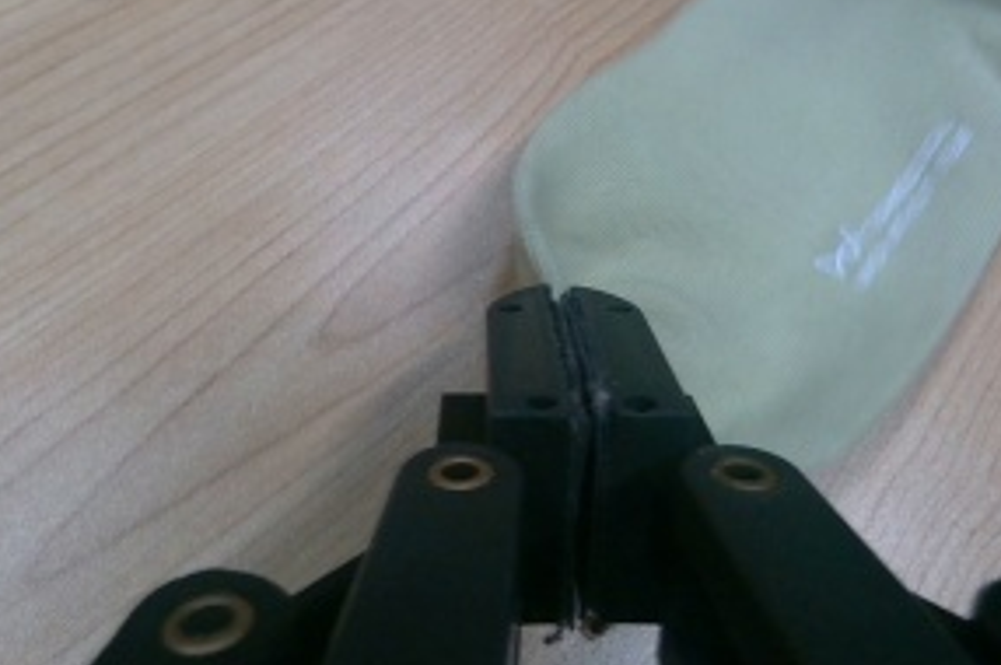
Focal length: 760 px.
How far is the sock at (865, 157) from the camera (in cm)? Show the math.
Actual size ≈ 8.1 cm
Edges: (693, 2), (984, 265)
Size in pixels = √((984 − 693)² + (265 − 2)²) = 392 px
Depth = focal length × actual size / size in pixels = 760 × 8.1 / 392 = 15.7 cm
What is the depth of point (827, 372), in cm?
12.8
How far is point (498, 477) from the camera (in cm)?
6.9
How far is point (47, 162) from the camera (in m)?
0.126
